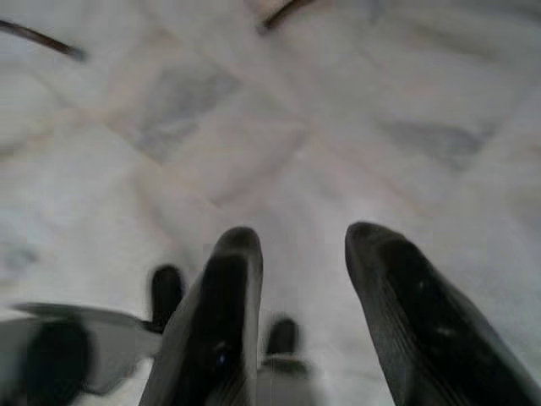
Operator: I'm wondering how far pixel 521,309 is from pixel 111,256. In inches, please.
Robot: about 30.3 inches
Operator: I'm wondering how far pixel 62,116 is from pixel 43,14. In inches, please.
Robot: about 11.4 inches
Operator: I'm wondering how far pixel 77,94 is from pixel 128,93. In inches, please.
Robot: about 5.1 inches
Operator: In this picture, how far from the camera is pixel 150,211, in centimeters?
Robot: about 69.9 centimeters
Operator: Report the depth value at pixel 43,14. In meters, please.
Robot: about 0.852 meters
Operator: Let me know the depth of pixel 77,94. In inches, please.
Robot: about 31.6 inches
